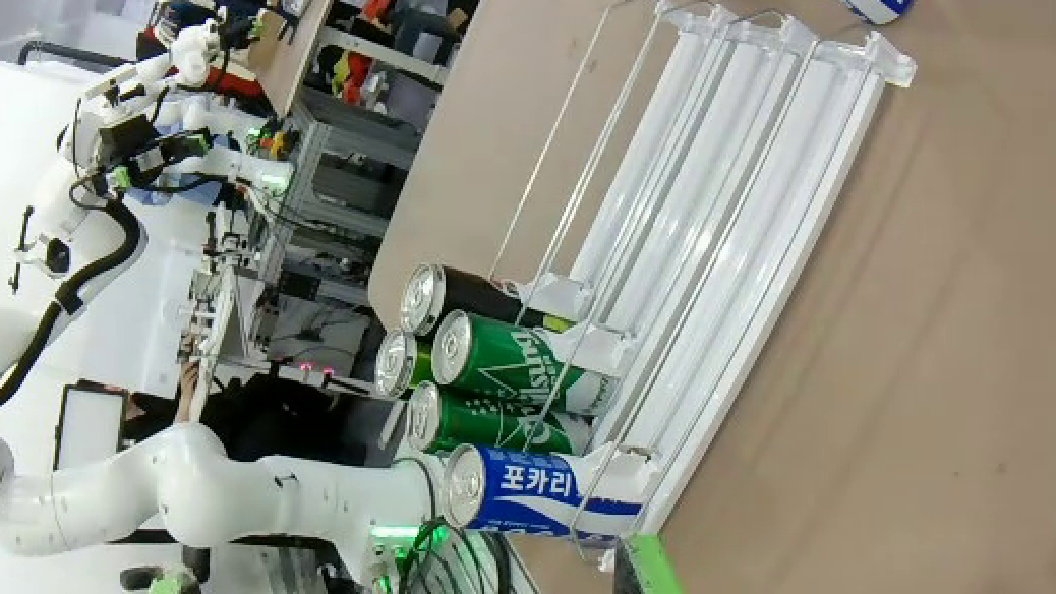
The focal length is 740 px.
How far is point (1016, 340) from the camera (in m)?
0.292
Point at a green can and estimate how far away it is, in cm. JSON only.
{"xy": [487, 359], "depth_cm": 48.5}
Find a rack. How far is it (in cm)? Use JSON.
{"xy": [749, 135], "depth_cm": 46.9}
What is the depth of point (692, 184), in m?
0.513
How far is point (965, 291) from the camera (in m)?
0.321
